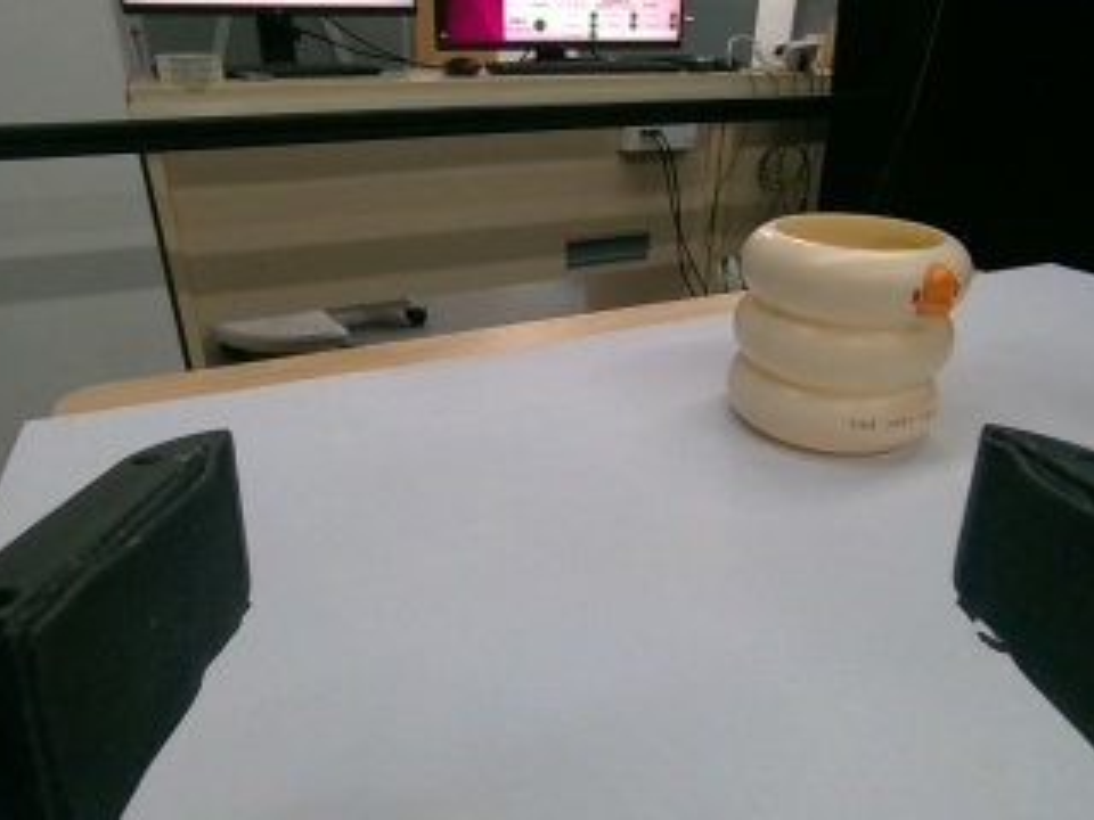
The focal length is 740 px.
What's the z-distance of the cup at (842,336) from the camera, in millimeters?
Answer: Roughly 332 mm from the viewpoint.
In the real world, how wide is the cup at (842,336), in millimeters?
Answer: 100 mm or so.
